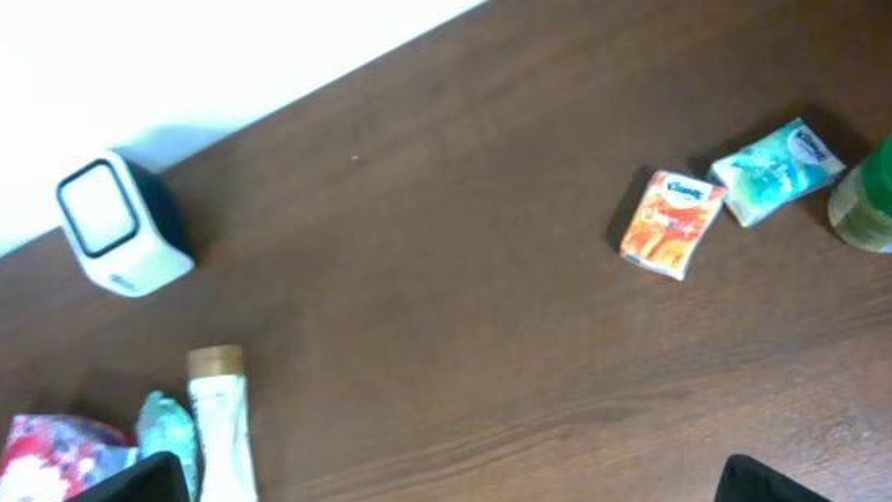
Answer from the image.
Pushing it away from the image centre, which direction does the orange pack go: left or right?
right
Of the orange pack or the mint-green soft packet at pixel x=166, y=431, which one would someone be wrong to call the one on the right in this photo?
the mint-green soft packet
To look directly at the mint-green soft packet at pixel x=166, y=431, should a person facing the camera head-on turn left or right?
right
